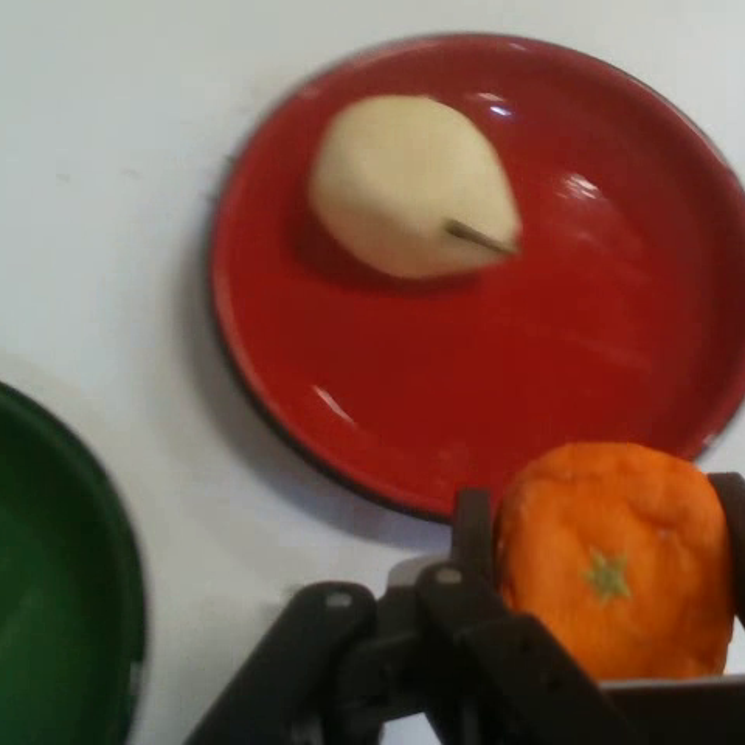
Input: If some code reports x(the orange fruit seen at (613,559)) > x(the pale yellow pear-like fruit seen at (407,185)) for this photo, which way across the image, right or left, does its x-axis run?
A. left B. right
Output: B. right
Input: In the camera image, which way does the gripper travel when it goes straight from the pale yellow pear-like fruit seen at (407,185) over to the orange fruit seen at (613,559): right or left?
A. right B. left
Output: A. right
Input: Which side of the frame, right or left, is free of the green plate seen at (27,526)?
A. right B. left
Output: A. right
Input: If you swept your eyes down from the top edge of the picture, which of the orange fruit seen at (613,559) or the pale yellow pear-like fruit seen at (407,185) would you come to first?
A. the orange fruit B. the pale yellow pear-like fruit
Output: B. the pale yellow pear-like fruit
Input: Suppose the pale yellow pear-like fruit seen at (407,185) and the orange fruit seen at (613,559) were shifted, keeping their distances from the camera, so it looked straight through both. Which would be at the back, the orange fruit seen at (613,559) or the pale yellow pear-like fruit seen at (407,185)?
A. the orange fruit B. the pale yellow pear-like fruit
Output: B. the pale yellow pear-like fruit
